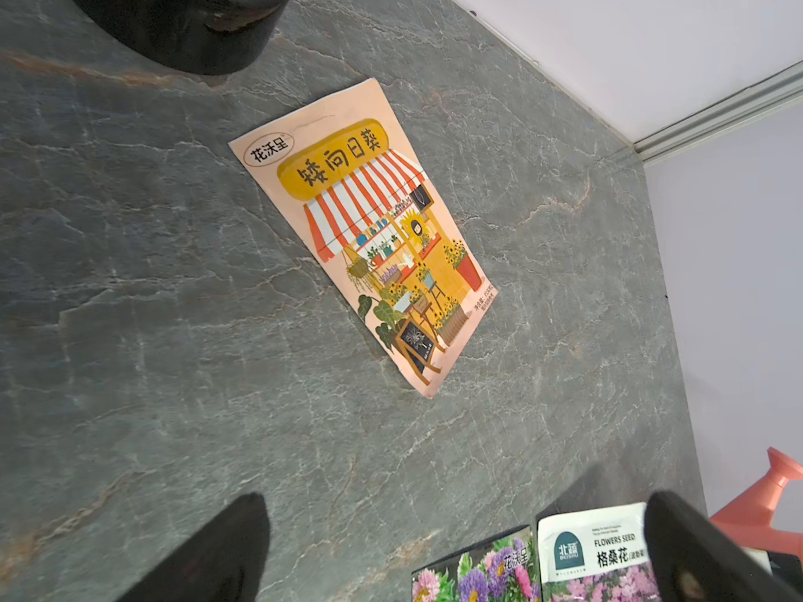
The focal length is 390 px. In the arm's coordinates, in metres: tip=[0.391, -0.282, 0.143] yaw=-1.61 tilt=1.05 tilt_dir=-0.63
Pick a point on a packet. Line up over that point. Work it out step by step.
Packet: at (476, 593)
Going straight down, the gripper lands at: (263, 482)
Gap right in the picture: about 0.139 m
Gap up in the picture: about -0.069 m
Picture right, in the arm's axes = (cos(yaw), sin(yaw)) = (cos(-1.61), sin(-1.61)) = (-0.039, -0.999)
Picture up, in the arm's axes = (-sin(yaw), cos(yaw)) = (0.999, -0.039)
Move = gap right * picture right + gap up * picture up = 0.139 * (-0.039, -0.999) + (-0.069) * (0.999, -0.039) = (-0.074, -0.136) m
New position = tip + move = (0.391, -0.282) + (-0.074, -0.136) = (0.317, -0.418) m
Length of the move = sqrt((-0.074)^2 + (-0.136)^2) = 0.155 m
Lined up before moving (within 0.02 m)? 0.155 >= 0.02, so no
